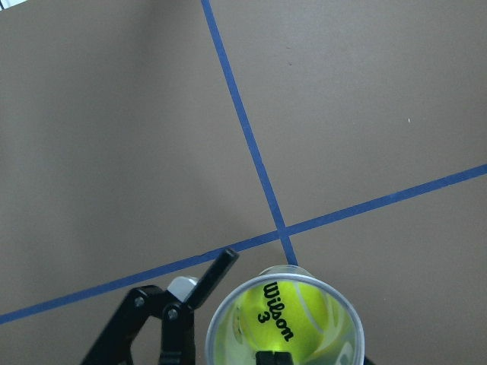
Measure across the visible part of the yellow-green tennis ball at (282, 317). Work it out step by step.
Real size ≈ 4.3 cm
Opposite edges: (240, 306), (323, 329)
Size in pixels = sqrt((323 - 240)^2 + (329 - 306)^2) = 86 px
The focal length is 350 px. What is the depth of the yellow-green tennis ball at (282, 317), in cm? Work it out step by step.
Depth = focal length * real size / size in pixels = 350 * 4.3 / 86 = 17.5 cm
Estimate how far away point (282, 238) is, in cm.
39.1
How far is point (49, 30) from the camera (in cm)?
46.8
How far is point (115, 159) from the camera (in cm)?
42.9
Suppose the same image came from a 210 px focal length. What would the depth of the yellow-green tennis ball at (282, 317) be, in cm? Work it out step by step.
Depth = focal length * real size / size in pixels = 210 * 4.3 / 86 = 10.5 cm
